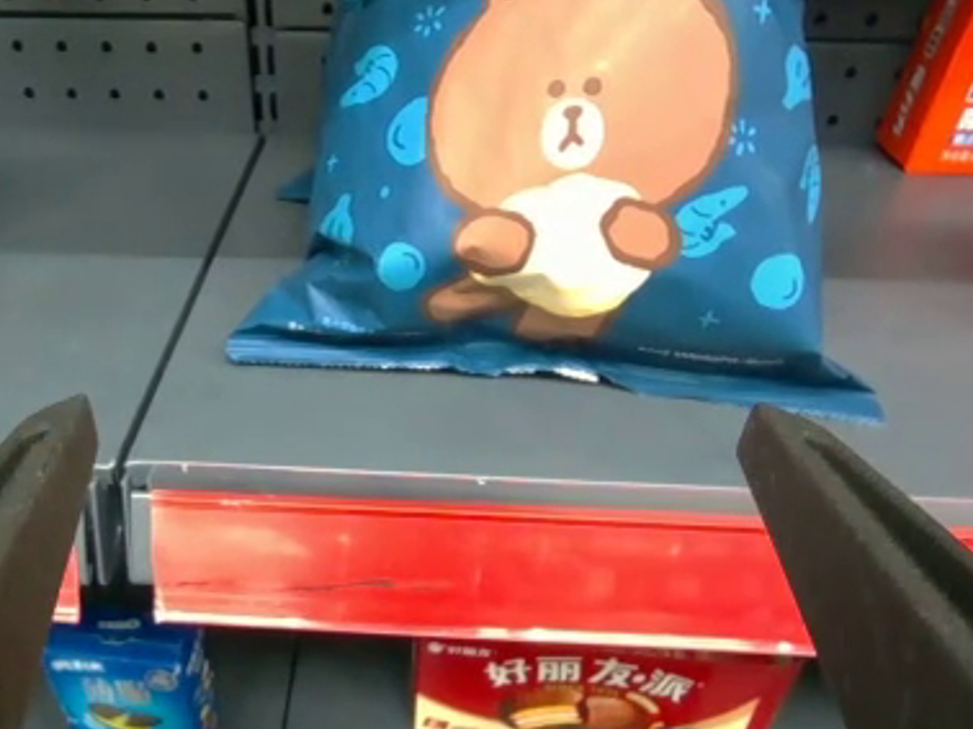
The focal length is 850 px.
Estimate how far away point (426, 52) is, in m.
0.257
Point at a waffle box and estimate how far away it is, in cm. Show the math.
Position in the image: (621, 699)
Opposite edges: (414, 687), (779, 710)
Span in pixels = √((779 - 414)² + (710 - 687)²) = 366 px
Real span ≈ 25.6 cm
Distance = focal length × real span / span in pixels = 850 × 25.6 / 366 = 59.5 cm
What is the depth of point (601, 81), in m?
0.241
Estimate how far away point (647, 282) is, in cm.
26.2
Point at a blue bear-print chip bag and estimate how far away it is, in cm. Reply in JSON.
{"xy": [565, 186], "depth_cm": 24.9}
